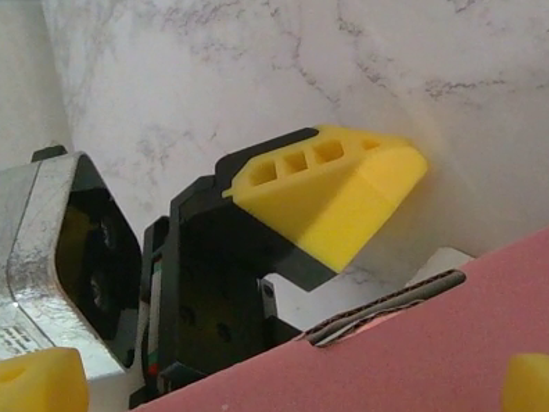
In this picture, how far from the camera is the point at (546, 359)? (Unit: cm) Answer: 8.6 cm
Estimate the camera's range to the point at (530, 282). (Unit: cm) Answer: 11.4 cm
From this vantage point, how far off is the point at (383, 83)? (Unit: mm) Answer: 195 mm
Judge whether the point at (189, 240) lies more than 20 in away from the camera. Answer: no
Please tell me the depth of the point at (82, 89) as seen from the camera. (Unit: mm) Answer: 614 mm
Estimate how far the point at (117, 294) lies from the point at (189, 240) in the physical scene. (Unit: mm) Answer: 38 mm
